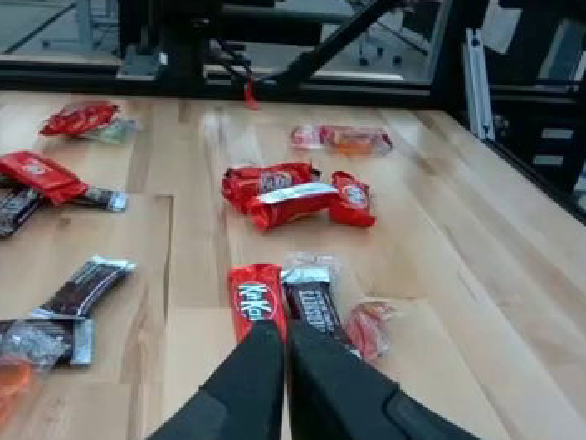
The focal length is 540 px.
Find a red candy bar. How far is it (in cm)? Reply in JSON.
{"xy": [254, 286], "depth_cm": 33.7}
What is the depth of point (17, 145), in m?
0.536
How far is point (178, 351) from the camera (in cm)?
30.5
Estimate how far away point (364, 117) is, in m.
0.687
